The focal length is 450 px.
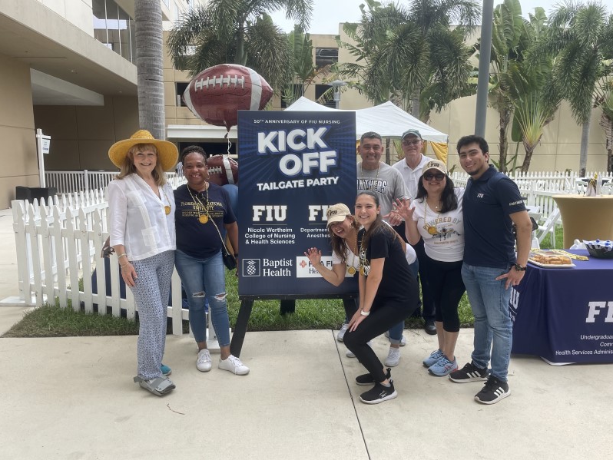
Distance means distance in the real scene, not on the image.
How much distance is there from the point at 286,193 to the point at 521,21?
874 inches

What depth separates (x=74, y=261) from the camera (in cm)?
489

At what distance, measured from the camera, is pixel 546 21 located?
75.7 feet

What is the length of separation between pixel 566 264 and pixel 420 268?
1.18 meters

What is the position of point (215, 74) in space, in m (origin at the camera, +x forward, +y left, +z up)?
(4.87, 0.98, 1.66)

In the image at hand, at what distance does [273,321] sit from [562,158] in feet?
86.8

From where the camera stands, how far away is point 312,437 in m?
2.82

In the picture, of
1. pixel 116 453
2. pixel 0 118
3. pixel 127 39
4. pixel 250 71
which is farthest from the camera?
pixel 127 39

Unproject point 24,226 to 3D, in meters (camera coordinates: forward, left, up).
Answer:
(5.05, 3.14, 0.04)

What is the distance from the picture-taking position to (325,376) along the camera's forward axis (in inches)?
144

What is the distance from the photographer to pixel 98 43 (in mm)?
17208

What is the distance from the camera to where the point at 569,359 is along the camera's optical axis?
150 inches

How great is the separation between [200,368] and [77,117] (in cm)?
2523

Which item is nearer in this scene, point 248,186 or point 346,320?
point 248,186

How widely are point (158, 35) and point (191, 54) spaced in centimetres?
1274

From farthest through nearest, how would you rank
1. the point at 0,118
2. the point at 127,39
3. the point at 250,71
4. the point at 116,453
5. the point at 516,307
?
the point at 127,39 > the point at 0,118 > the point at 250,71 > the point at 516,307 > the point at 116,453

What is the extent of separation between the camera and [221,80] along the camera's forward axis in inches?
189

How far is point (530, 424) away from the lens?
296cm

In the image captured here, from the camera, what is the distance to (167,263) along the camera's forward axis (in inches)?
135

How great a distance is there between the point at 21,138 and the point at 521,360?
17.9m

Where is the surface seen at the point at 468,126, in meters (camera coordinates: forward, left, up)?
(25.35, -9.06, 5.79)

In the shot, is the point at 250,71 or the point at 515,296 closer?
the point at 515,296

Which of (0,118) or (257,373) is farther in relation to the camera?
(0,118)
